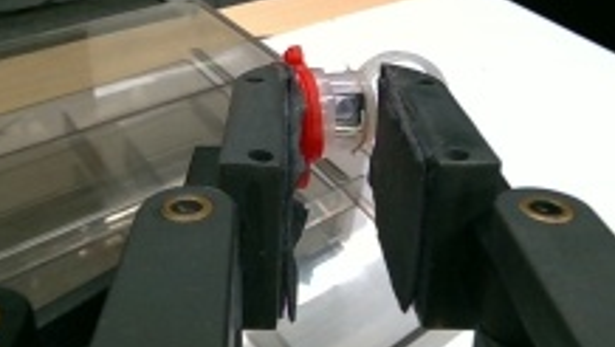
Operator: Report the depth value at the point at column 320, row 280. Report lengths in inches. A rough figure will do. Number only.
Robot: 13
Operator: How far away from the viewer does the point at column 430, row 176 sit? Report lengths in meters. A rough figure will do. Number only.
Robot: 0.08
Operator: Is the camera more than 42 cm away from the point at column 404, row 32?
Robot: Yes
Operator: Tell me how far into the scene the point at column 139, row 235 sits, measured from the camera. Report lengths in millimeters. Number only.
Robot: 67
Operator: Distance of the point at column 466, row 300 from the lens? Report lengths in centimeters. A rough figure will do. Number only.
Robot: 9
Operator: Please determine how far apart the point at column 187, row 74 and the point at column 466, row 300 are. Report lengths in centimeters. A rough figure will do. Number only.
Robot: 25
